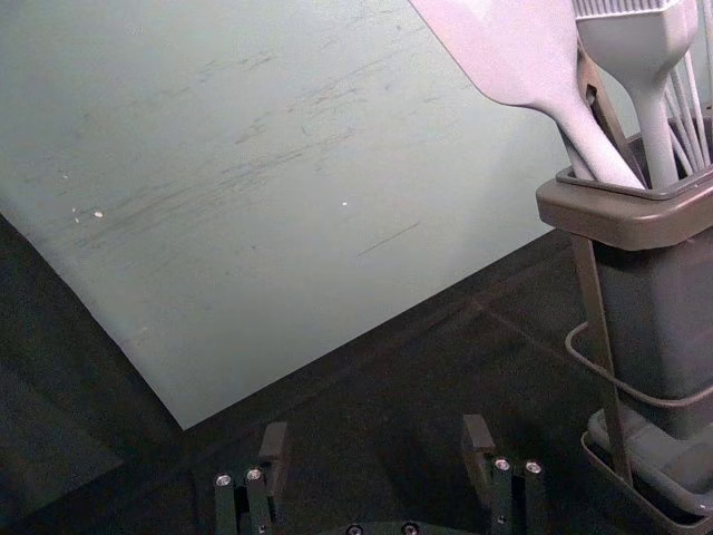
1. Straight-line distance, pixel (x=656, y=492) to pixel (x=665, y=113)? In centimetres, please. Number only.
18.9
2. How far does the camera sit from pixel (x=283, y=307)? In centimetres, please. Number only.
72.7
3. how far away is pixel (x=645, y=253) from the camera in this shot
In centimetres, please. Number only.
14.9
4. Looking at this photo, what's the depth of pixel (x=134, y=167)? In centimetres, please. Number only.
59.5
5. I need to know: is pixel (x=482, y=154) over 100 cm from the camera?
No.
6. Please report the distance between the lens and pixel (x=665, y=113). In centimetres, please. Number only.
14.4
